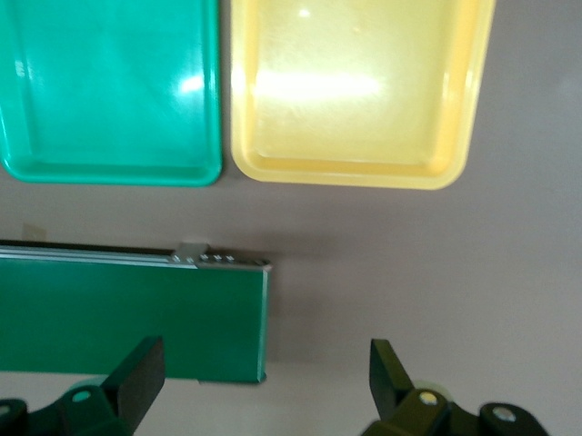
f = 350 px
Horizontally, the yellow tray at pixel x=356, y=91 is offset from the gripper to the right.
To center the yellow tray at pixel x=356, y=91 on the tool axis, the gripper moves 0.09 meters to the right and 0.18 meters up.
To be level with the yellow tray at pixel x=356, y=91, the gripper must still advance 0.26 meters.
